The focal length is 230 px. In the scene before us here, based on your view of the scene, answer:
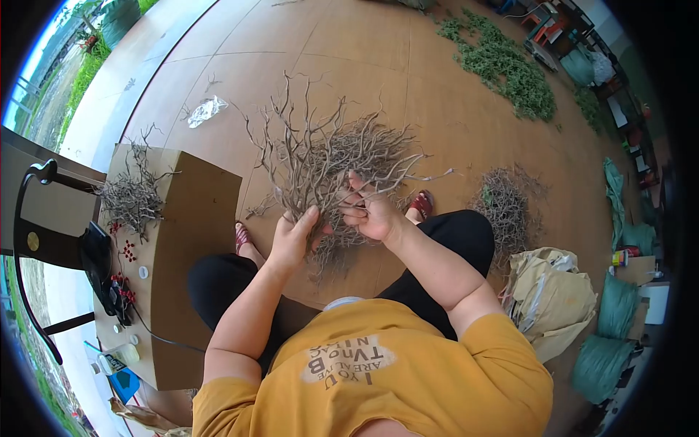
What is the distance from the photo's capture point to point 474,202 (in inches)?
33.97

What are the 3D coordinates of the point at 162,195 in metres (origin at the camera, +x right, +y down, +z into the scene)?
(-0.432, -0.054, 0.441)

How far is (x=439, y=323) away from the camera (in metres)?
0.383

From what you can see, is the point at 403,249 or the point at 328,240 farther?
the point at 328,240

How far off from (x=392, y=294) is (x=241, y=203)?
0.674 metres

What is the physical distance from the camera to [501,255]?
0.814 metres

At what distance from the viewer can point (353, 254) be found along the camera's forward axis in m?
0.837

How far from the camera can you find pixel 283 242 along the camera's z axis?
347 mm

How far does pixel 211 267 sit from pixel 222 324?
13.8 cm

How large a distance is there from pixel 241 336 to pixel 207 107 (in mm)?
1083

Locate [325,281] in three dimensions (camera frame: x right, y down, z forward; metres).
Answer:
(-0.033, 0.242, 0.825)

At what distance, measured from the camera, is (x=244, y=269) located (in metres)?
0.432

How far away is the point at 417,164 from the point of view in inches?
35.77

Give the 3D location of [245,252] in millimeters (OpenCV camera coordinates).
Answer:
(-334, 131, 784)

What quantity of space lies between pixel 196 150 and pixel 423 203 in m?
1.056

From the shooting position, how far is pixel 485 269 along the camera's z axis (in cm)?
40.2

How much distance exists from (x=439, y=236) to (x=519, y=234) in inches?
28.99

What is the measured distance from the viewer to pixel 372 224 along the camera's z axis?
0.372m

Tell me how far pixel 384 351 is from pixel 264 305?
0.206 m
